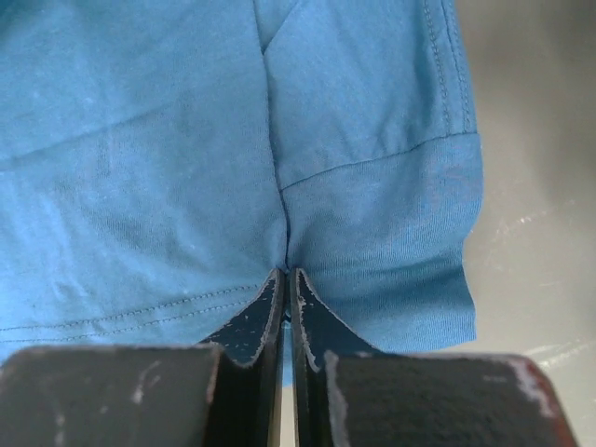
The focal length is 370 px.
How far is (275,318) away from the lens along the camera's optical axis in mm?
94

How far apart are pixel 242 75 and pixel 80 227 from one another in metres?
0.097

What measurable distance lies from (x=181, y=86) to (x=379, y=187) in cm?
8.7

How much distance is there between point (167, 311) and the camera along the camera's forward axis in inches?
6.32

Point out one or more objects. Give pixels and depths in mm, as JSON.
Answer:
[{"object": "teal t-shirt", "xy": [186, 140], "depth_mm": 146}]

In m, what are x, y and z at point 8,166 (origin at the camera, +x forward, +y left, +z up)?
(0.159, 0.128, 0.027)

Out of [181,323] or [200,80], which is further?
[181,323]

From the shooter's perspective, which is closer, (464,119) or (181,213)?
(464,119)

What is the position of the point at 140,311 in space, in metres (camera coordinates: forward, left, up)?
(0.163, 0.071, -0.038)

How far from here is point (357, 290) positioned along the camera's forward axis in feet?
0.482

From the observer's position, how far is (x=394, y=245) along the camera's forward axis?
0.139 metres

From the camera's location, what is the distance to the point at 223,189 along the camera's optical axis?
14.7 centimetres

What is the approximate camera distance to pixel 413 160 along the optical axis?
134 mm

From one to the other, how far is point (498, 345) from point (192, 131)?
0.153 metres

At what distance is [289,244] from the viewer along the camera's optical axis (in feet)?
0.485

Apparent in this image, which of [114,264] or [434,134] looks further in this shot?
[114,264]

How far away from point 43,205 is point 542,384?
0.616 ft

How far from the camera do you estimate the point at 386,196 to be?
0.457 ft
